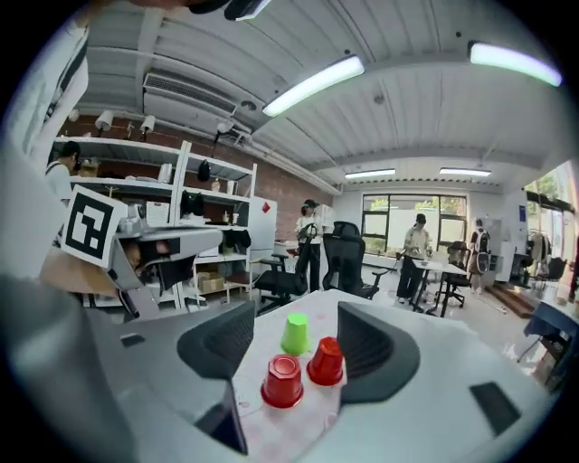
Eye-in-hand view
Operator: Does the surface at (250, 212) or the surface at (285, 204) sit farther from the camera?
A) the surface at (250, 212)
B) the surface at (285, 204)
Robot: B
Operator: Measure how far the surface at (250, 212) and the surface at (411, 309) are from each other.
A) 18.52 m
B) 5.33 m
C) 9.94 m
D) 2.86 m
Robot: D
Operator: what is distance of the surface at (375, 157) to the camera
A) 4.19 m
B) 2.40 m
C) 7.34 m
Robot: B
Operator: Checking: how far is the surface at (278, 292) from the surface at (285, 204)?
A) 1.17 m
B) 2.40 m
Robot: B
